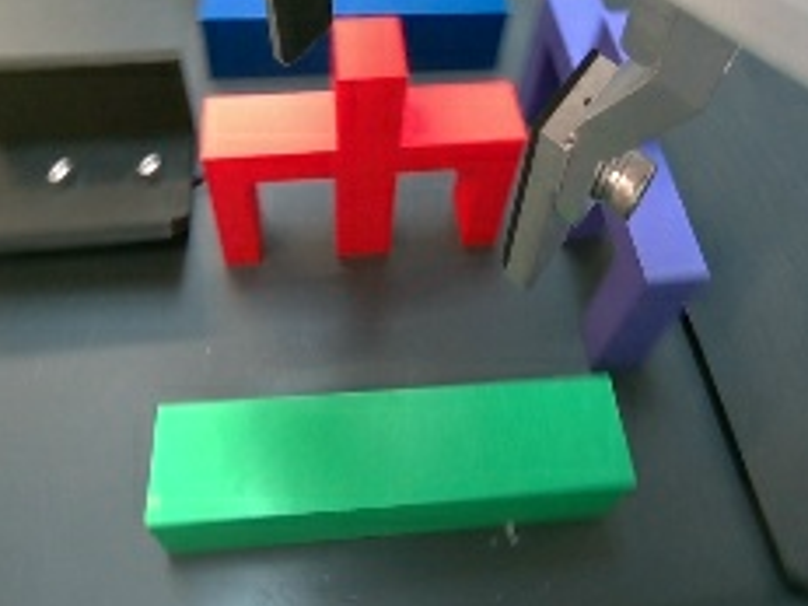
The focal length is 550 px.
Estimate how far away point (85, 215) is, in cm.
30.6
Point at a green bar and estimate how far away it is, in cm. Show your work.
Position in the image: (358, 464)
Endpoints: (152, 480), (623, 447)
Size in the image = √((623 - 152)² + (480 - 447)²) = 472 px
True size ≈ 19.6 cm
Distance from the camera = focal length × true size / size in the image = 550 × 19.6 / 472 = 22.8 cm
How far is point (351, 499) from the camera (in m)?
0.217
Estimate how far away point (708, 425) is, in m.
0.279
